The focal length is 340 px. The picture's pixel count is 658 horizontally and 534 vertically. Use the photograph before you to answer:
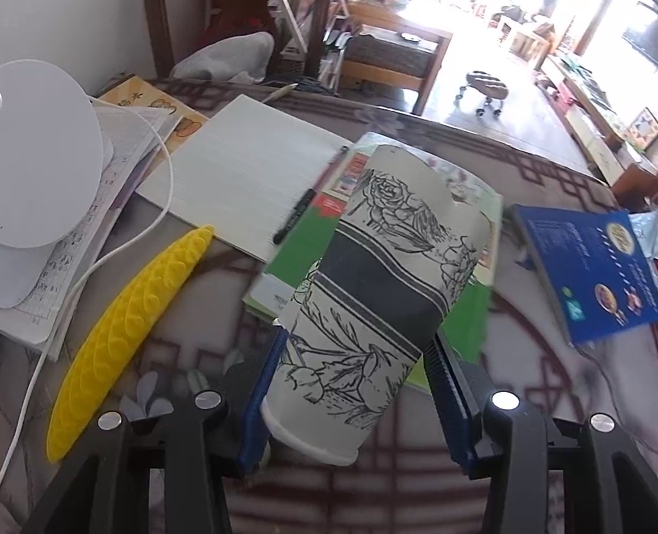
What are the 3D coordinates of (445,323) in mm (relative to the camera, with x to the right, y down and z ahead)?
(93, 46, 265)

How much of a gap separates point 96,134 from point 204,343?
216 mm

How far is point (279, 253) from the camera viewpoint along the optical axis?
0.891ft

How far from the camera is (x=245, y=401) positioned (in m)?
0.073

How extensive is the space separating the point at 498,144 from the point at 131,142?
0.494m

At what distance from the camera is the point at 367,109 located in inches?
17.20

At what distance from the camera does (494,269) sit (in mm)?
309

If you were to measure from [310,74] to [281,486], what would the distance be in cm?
81.8

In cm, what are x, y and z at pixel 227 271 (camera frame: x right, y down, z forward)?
(-8.3, 0.4, 27.3)

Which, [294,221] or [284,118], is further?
[284,118]

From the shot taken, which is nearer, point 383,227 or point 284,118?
point 383,227

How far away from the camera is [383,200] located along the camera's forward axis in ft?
0.291

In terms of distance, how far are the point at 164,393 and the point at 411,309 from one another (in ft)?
0.668

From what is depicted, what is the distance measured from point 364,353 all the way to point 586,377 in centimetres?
31.7

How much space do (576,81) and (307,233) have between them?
3355 millimetres

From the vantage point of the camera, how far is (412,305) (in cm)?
8.5

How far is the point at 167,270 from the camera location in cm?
23.5

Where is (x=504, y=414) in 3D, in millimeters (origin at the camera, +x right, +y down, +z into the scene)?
(37, 32, 61)

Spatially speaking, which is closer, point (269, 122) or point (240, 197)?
point (240, 197)

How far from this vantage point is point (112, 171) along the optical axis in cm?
27.9

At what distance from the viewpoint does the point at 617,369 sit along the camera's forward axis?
0.269m

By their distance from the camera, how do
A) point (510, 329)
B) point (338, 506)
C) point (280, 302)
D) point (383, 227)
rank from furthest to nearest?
1. point (510, 329)
2. point (280, 302)
3. point (338, 506)
4. point (383, 227)

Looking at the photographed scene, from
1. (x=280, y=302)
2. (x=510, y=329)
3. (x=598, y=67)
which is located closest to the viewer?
(x=280, y=302)
